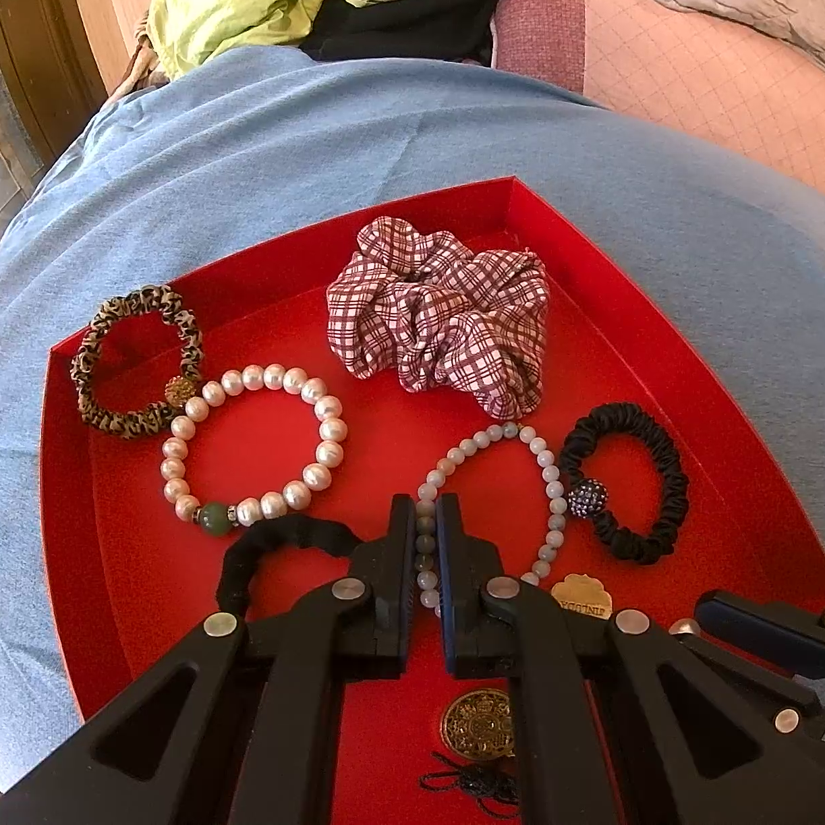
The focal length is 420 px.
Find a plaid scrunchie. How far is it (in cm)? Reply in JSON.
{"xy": [443, 313], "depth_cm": 13.2}
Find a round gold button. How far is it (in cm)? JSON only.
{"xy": [477, 724], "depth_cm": 9.1}
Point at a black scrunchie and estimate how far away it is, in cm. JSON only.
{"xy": [632, 488], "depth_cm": 13.5}
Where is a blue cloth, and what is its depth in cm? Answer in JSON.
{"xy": [295, 151], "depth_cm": 24.8}
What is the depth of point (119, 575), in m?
0.112
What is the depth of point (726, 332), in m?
0.177
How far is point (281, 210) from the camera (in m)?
0.223
